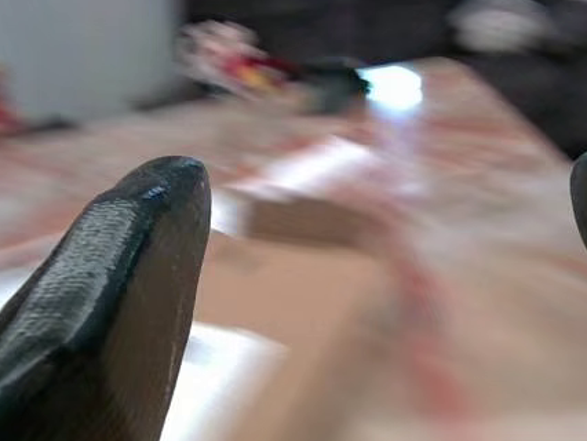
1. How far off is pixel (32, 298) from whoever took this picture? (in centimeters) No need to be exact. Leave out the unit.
6
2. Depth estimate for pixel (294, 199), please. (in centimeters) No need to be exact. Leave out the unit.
38
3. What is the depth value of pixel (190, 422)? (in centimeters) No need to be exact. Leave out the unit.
25
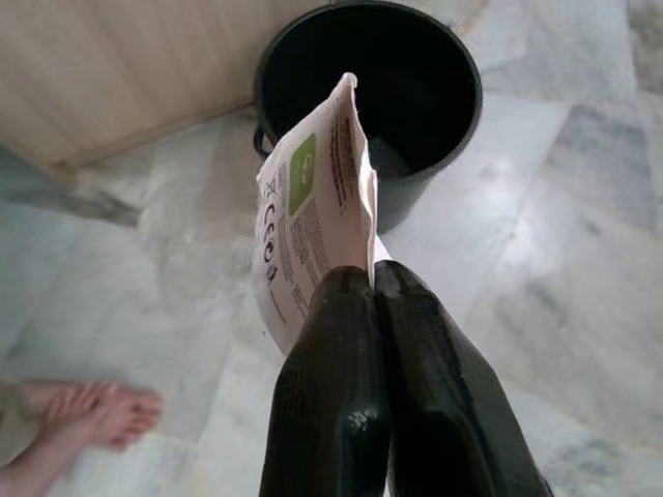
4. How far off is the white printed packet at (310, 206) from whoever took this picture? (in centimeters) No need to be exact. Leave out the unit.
14
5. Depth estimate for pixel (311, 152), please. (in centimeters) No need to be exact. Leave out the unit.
15
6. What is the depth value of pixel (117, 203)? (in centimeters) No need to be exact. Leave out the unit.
82
